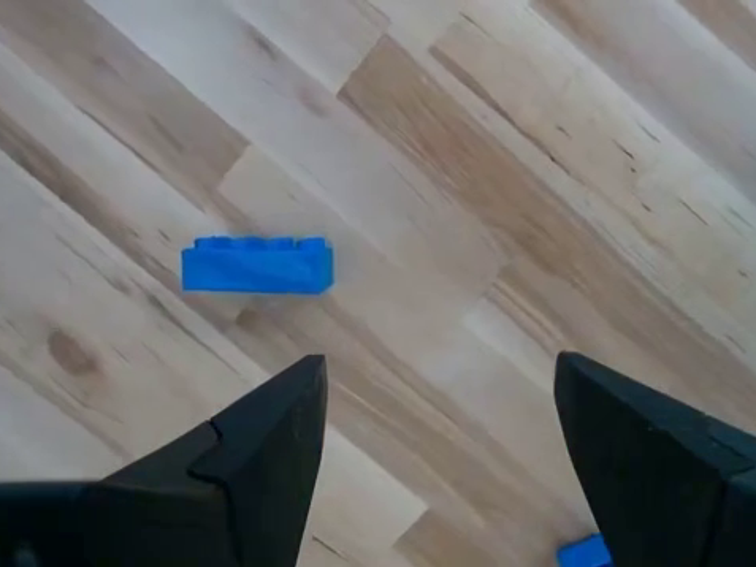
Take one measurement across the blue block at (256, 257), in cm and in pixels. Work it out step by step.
Physical span ~ 2.7 cm
Opposite edges: (256, 236), (256, 293)
Span in pixels = 293 - 236 = 57 px
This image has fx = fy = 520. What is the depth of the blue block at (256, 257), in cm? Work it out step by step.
Depth = focal length * physical span / span in pixels = 520 * 2.7 / 57 = 24.6 cm
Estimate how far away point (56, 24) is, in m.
0.257
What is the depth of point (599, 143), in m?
0.249
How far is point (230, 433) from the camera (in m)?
0.071
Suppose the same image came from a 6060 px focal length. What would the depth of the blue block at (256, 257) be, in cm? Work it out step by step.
Depth = focal length * physical span / span in pixels = 6060 * 2.7 / 57 = 287.1 cm
